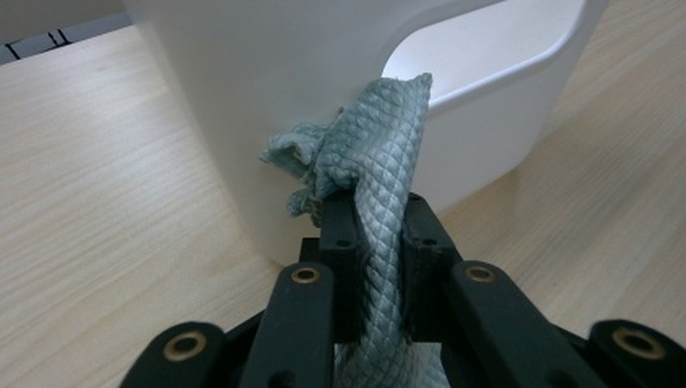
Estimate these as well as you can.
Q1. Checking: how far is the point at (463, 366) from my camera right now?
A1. 0.065 m

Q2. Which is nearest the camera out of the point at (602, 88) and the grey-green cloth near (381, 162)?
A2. the grey-green cloth near (381, 162)

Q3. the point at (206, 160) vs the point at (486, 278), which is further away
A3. the point at (206, 160)

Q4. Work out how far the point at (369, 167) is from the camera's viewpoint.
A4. 0.091 m

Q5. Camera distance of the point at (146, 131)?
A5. 0.259 m

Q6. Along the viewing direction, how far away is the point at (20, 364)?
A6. 0.152 m

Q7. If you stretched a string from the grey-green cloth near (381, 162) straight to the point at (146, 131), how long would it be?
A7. 0.232 m

